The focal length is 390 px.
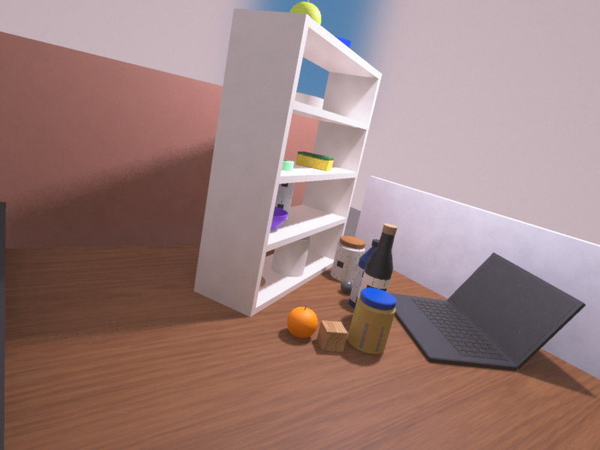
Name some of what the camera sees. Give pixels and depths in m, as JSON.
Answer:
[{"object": "jar", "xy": [347, 258], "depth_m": 1.075}, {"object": "block", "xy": [331, 336], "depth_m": 0.733}, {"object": "sponge", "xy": [314, 161], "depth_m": 1.009}]

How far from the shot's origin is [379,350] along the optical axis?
29.80 inches

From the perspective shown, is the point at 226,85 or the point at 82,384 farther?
the point at 226,85

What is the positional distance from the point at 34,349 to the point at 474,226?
1.12 meters

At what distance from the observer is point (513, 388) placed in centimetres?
74.5

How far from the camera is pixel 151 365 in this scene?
0.60 metres

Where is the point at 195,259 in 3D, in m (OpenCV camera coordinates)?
(-0.284, 0.093, 1.051)

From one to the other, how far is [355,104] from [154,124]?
22.88 inches

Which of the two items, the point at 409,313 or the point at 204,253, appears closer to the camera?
the point at 204,253

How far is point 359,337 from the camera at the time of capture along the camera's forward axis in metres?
0.75

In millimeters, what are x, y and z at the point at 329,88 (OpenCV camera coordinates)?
(89, -410, 1160)

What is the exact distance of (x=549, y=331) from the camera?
803 millimetres

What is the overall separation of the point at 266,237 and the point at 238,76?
316 mm

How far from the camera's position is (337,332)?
2.408 feet

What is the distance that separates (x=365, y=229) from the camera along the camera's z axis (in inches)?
60.41

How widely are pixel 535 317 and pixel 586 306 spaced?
0.21 m

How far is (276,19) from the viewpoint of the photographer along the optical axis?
69.2cm

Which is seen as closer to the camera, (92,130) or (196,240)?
(92,130)
